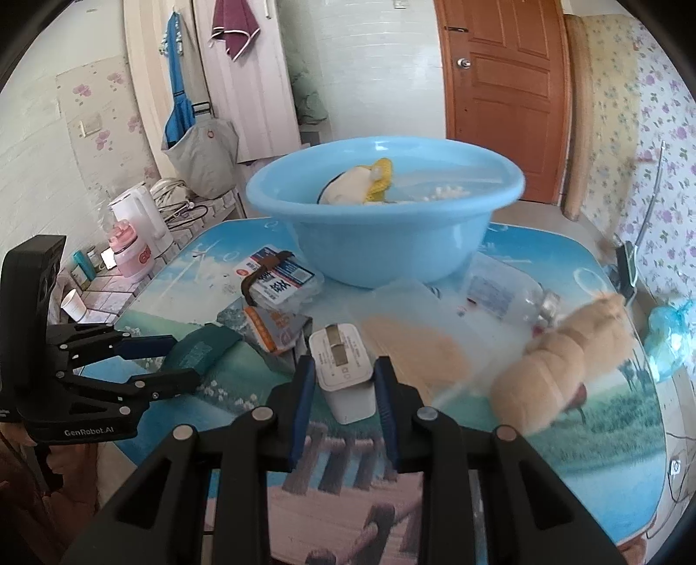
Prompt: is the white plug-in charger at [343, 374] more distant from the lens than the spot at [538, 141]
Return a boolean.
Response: false

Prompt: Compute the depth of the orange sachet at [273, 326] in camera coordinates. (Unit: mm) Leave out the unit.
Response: 154

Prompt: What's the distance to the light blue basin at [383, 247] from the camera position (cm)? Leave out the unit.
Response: 16.3

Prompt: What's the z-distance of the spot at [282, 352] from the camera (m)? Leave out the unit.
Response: 0.141

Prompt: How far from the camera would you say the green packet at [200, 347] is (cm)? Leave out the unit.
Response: 18.0

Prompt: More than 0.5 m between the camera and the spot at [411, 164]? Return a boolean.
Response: false

